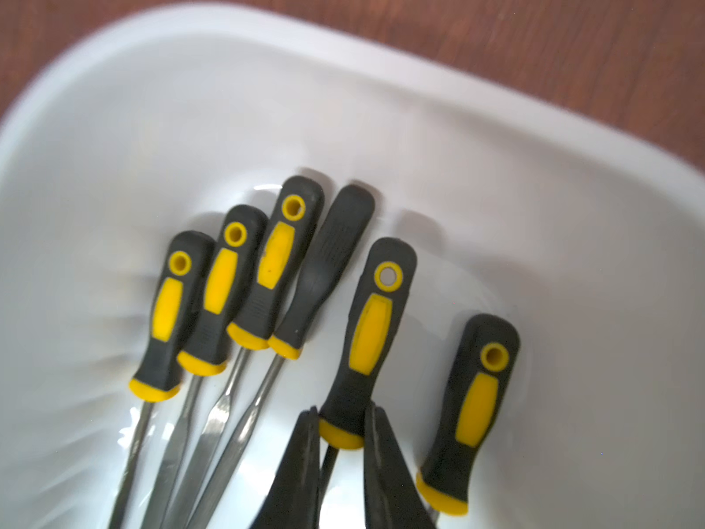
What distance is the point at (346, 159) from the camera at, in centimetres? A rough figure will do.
Approximately 9 centimetres
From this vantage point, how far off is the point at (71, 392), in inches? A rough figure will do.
Approximately 4 inches
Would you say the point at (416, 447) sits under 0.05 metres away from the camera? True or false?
False
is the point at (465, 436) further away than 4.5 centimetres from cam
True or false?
True
